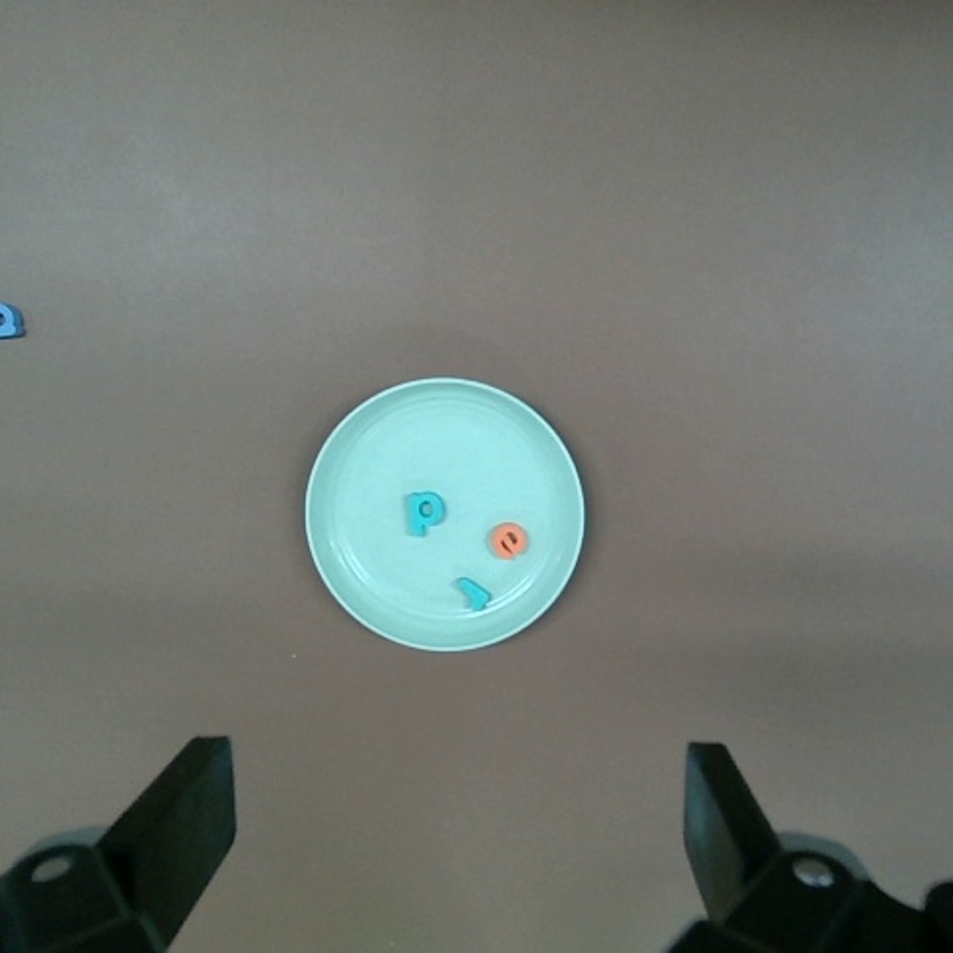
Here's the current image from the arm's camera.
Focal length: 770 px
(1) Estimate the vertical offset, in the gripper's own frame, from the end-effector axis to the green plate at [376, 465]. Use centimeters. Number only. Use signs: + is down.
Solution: -2.4
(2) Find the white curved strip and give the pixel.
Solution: no white curved strip in view
